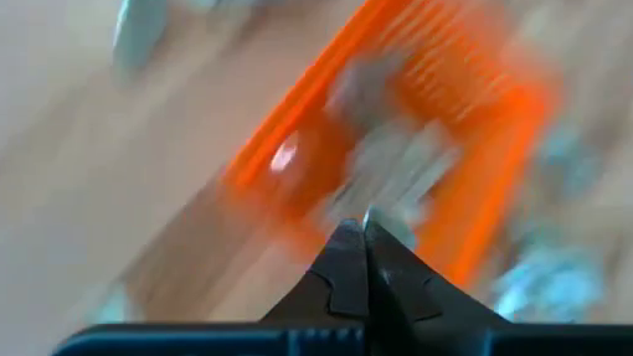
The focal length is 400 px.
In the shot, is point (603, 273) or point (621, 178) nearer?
point (603, 273)

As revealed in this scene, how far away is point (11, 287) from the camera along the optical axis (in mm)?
166

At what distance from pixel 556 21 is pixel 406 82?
6.70 inches

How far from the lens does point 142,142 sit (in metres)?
0.192

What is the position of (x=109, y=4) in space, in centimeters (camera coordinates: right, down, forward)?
(-10.0, -8.4, 19.6)

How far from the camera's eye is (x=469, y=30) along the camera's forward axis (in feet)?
0.684

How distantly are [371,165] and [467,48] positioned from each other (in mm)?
83

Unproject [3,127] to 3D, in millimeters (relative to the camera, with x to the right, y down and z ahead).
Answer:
(-133, -22, 173)

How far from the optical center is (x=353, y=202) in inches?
8.54

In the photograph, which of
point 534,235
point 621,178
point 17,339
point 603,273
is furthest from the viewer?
point 621,178

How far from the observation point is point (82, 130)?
0.602ft

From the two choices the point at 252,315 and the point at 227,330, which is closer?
the point at 227,330

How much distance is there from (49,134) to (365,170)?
0.150m

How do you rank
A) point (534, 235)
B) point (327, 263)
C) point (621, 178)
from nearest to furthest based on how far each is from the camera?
point (327, 263)
point (534, 235)
point (621, 178)

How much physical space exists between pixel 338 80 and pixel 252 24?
0.057m

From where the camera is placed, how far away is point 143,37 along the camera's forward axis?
196mm

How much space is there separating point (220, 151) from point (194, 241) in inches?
1.80

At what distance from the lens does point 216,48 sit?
21.2 cm

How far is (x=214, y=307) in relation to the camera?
19.2 centimetres

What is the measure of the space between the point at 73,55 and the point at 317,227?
141mm

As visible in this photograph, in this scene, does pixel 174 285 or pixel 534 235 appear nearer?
pixel 174 285

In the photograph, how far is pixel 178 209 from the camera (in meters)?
0.193

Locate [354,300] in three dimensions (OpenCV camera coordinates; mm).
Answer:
(6, 20, 65)
